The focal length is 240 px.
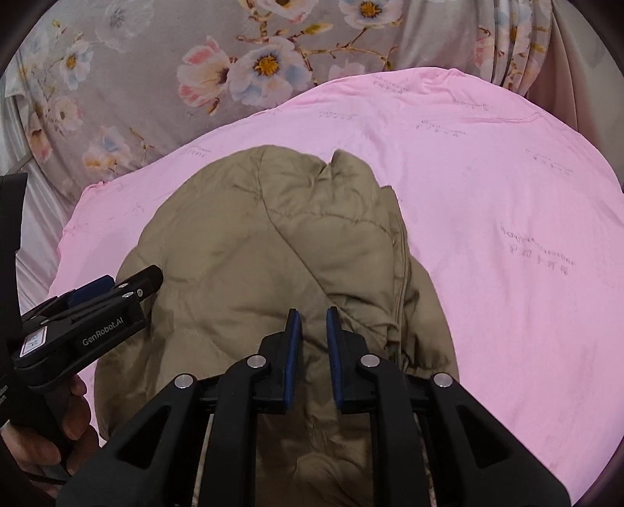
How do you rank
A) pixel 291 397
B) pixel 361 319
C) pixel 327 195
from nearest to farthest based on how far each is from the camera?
pixel 291 397 → pixel 361 319 → pixel 327 195

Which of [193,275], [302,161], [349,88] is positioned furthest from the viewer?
[349,88]

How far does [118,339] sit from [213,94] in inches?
26.63

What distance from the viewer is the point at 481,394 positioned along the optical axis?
0.110 meters

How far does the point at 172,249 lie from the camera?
160 mm

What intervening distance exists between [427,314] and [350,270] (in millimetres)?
49

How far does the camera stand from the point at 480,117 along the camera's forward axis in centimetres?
34.7

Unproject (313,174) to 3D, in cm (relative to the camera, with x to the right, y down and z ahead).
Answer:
(0.1, -6.3, 18.5)

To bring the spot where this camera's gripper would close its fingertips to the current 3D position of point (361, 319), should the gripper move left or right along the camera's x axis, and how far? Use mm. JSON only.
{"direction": "right", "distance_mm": 23}

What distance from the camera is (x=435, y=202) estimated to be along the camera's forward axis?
234mm

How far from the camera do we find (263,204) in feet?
0.540

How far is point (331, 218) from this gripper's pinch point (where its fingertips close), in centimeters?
6.1

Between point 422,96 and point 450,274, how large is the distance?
51.7cm

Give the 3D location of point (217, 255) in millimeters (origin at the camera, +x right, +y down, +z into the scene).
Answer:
(-60, 1, 143)

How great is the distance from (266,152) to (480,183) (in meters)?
0.249

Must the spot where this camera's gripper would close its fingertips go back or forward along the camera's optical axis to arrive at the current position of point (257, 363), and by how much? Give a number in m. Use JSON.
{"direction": "back", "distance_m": 0.055}

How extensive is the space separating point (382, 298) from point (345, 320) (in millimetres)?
21

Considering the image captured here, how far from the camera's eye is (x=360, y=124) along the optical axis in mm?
406

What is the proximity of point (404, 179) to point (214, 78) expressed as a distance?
571 mm

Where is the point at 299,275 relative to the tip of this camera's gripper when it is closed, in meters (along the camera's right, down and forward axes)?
(-0.008, -0.024, 0.002)

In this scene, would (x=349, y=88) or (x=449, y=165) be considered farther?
(x=349, y=88)

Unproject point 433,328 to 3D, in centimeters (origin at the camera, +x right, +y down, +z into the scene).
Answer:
(6.3, 3.9, 10.9)

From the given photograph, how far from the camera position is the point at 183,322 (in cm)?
12.3

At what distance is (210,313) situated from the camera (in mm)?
120

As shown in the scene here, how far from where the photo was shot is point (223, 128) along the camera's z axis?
57.8 cm

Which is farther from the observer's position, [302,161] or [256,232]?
[302,161]

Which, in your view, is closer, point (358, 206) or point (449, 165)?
point (358, 206)
